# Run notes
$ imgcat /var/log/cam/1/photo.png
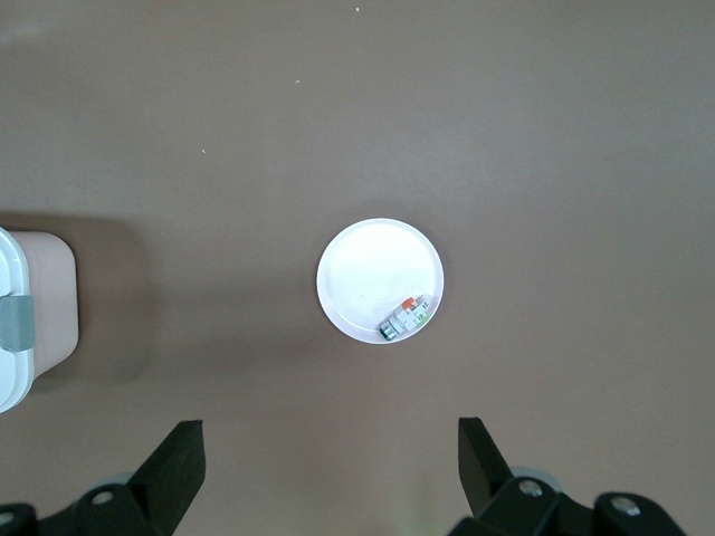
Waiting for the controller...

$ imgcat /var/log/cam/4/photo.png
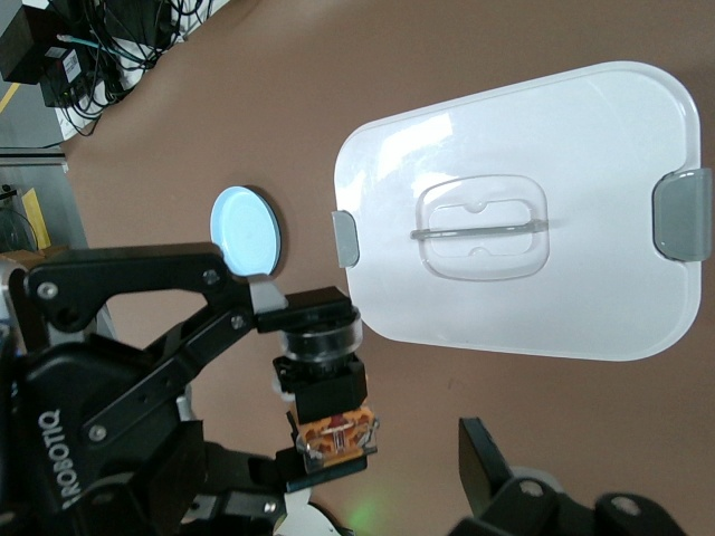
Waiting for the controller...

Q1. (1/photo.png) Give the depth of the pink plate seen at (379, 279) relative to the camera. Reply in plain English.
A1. In camera coordinates, the pink plate seen at (379, 279) has a depth of 63.8 cm.

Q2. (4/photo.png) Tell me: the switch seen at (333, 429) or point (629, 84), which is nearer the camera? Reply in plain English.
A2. From the camera's viewpoint, the closer of the switch seen at (333, 429) and point (629, 84) is the switch seen at (333, 429).

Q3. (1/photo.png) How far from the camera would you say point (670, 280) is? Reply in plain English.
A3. Point (670, 280) appears at a camera distance of 64.2 cm.

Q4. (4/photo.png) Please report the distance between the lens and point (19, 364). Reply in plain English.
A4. The distance between the camera and point (19, 364) comes out to 17.8 cm.

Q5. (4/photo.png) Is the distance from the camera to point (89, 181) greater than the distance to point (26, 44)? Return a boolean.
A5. True

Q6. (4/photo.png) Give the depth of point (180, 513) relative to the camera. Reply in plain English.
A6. The camera is separated from point (180, 513) by 12.9 cm.

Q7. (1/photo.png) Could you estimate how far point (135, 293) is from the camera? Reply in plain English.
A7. From the lens, point (135, 293) is about 64.7 cm away.

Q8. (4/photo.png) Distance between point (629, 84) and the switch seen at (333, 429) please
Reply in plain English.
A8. A string stretched from point (629, 84) to the switch seen at (333, 429) would measure 31.4 cm.

